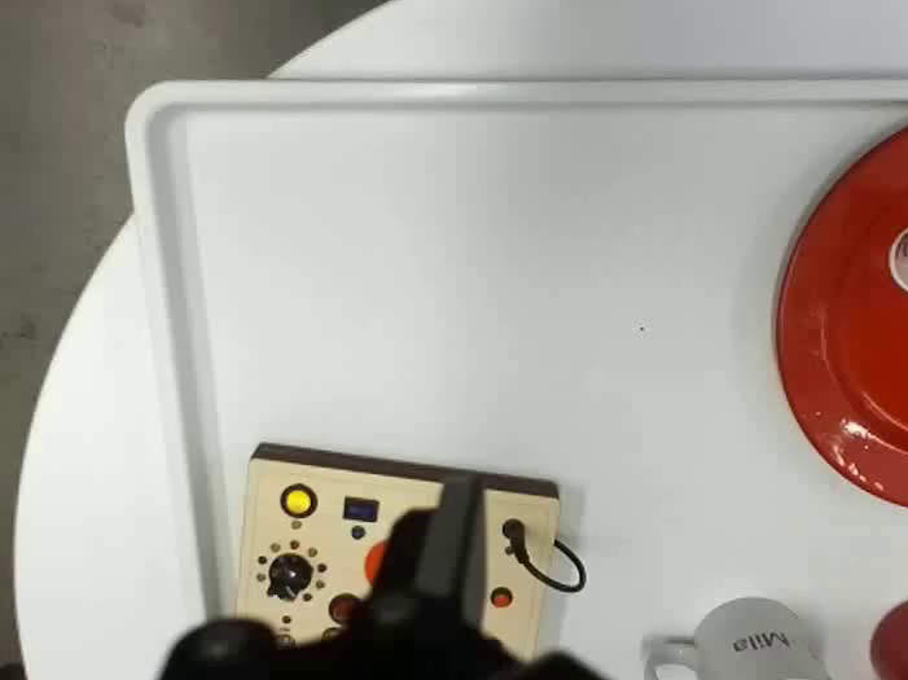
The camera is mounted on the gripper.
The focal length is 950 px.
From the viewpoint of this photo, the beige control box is 61.9 centimeters away.
